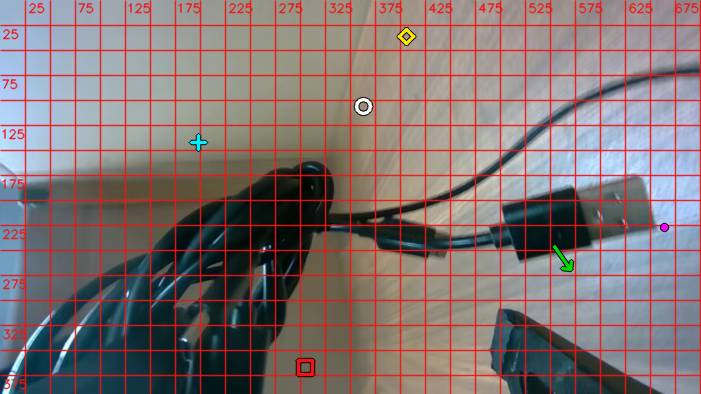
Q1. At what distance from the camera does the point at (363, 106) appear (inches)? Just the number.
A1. 25.1

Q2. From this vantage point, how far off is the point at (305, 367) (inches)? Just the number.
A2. 31.6

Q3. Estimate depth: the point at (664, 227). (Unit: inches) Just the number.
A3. 6.5

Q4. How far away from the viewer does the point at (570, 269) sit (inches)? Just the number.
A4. 8.6

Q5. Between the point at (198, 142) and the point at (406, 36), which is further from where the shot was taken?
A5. point at (198, 142)

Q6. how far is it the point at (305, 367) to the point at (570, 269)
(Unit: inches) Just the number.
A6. 28.2

